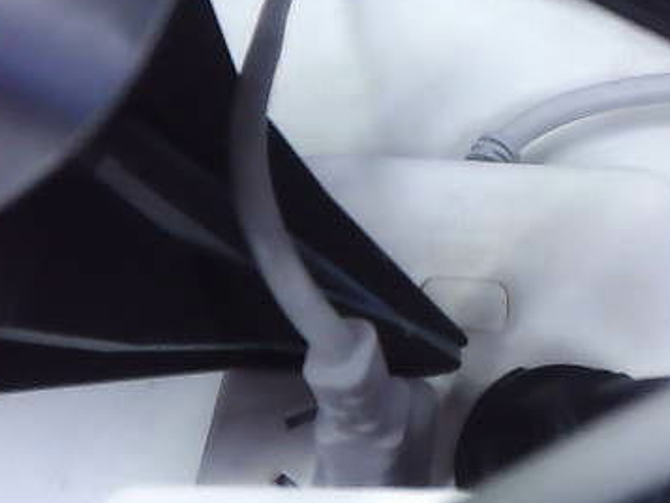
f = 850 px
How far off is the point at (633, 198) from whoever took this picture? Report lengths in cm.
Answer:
17 cm
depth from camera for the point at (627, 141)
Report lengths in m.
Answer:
0.22 m
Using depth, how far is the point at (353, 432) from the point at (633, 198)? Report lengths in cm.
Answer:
8 cm
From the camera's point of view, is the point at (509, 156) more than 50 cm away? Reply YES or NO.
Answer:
NO
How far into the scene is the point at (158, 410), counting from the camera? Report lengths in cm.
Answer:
21 cm
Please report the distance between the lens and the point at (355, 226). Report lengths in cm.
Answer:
15 cm
